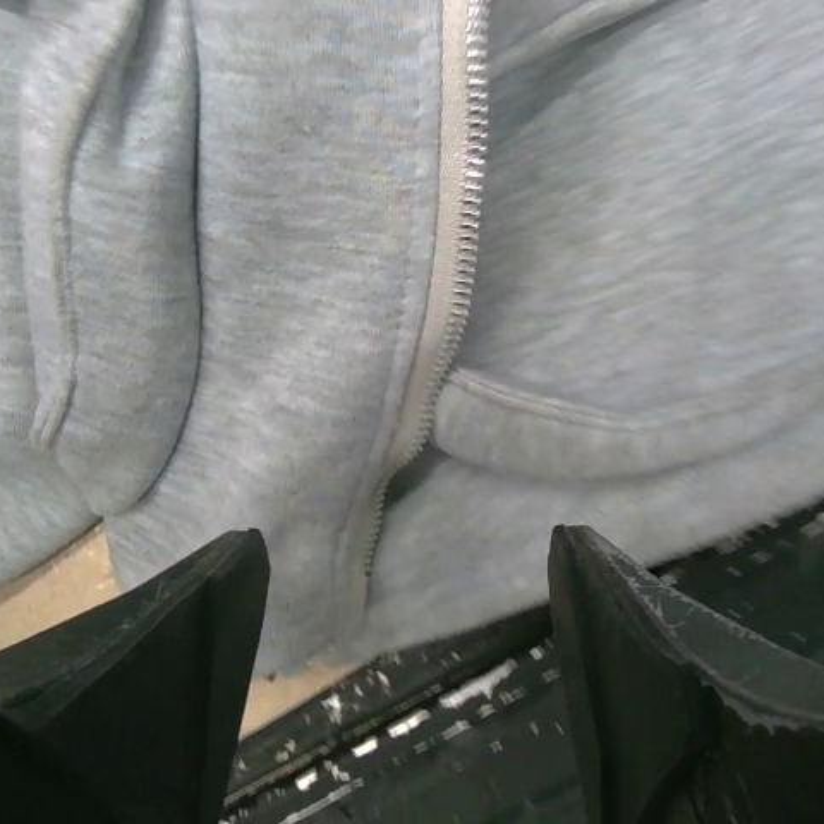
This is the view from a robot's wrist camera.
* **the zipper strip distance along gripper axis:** 5.9 centimetres.
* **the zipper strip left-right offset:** Right 1.1 centimetres.
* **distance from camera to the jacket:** 15.2 centimetres.
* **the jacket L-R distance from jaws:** Left 0.4 centimetres.
